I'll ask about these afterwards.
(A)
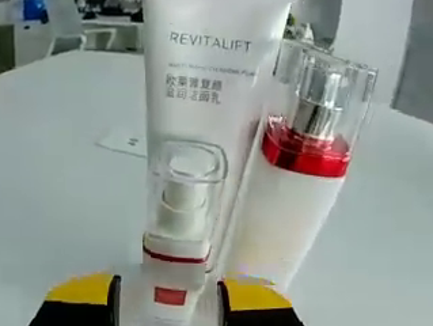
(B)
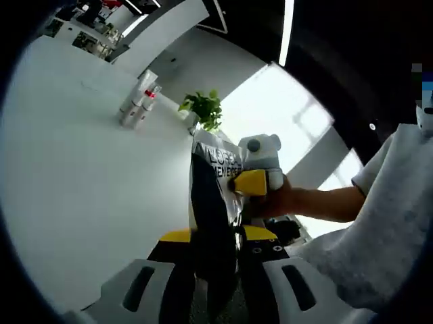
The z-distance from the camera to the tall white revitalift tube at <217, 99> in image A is eleven centimetres.
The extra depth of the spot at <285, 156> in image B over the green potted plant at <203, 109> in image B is one hundred twenty-six centimetres.
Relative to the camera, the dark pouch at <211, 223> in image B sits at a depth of nine centimetres.
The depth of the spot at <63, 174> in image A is twenty-seven centimetres.
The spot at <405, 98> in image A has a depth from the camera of two hundred fifty-one centimetres.
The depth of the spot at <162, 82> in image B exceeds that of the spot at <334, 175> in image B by sixty centimetres.
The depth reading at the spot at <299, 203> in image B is twenty-four centimetres.
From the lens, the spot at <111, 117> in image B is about thirty-four centimetres away.
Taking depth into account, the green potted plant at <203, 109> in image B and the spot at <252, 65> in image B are two hundred sixteen centimetres apart.
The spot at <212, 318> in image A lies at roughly seventeen centimetres from the camera.
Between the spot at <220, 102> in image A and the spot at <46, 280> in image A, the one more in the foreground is the spot at <220, 102> in image A.
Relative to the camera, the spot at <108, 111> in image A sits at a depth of forty-three centimetres.
